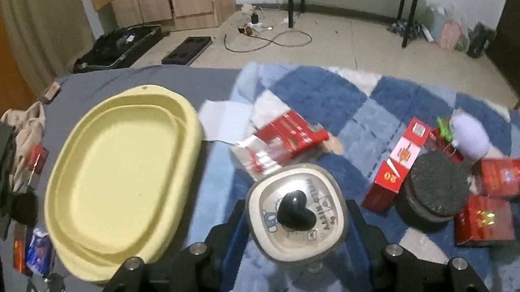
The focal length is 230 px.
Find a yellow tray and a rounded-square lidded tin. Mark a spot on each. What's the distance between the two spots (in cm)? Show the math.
Yellow tray: at (121, 178), depth ≈ 24.5 cm
Rounded-square lidded tin: at (296, 213), depth ≈ 9.9 cm
Offset across the image ≈ 23.2 cm
Depth offset = 24.5 - 9.9 = 14.6 cm
Total distance = sqrt(offset across the image^2 + depth offset^2) = sqrt(23.2^2 + 14.6^2) = 27.4 cm
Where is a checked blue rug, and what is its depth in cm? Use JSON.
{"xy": [391, 95], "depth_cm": 31.1}
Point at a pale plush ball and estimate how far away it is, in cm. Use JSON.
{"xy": [469, 137], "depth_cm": 21.1}
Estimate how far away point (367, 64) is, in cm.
116.3
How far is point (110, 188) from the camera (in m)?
0.24
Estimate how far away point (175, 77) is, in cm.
36.5
